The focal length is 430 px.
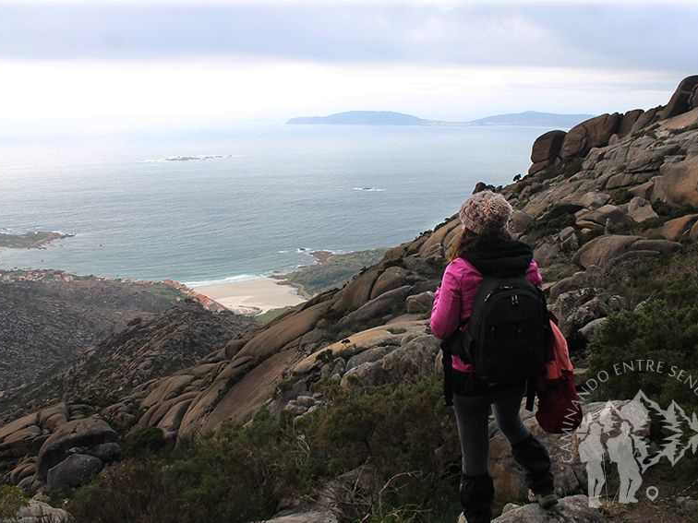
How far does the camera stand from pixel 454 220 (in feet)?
111

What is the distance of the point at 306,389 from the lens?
44.6 ft

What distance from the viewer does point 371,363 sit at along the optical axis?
1030cm

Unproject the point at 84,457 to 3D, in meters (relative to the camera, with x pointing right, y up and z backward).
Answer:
(-10.43, -7.73, -17.03)

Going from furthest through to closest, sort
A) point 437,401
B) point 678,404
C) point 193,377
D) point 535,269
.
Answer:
point 193,377 → point 437,401 → point 678,404 → point 535,269

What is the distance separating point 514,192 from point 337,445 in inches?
1500

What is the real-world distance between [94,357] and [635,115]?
181 feet

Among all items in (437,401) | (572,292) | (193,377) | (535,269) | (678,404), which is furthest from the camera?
(193,377)

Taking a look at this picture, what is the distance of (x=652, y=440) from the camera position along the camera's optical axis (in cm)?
441

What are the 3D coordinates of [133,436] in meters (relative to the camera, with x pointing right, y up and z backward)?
(-9.43, -7.69, -18.88)

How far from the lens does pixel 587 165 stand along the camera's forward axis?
1366 inches

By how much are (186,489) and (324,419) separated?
1.91 m

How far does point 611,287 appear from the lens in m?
11.3

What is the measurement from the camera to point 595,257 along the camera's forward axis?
15.6 meters

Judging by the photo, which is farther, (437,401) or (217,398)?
(217,398)

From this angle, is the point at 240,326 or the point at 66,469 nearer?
the point at 66,469

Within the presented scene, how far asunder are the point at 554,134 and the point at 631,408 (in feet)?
147

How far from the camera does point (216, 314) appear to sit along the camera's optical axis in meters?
50.7

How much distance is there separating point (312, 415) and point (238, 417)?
998cm

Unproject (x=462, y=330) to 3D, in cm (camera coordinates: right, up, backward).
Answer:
(90, -55, -340)

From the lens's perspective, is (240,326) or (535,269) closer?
(535,269)

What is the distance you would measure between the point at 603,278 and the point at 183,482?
12.1 meters

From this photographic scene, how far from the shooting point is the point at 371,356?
12.2 meters
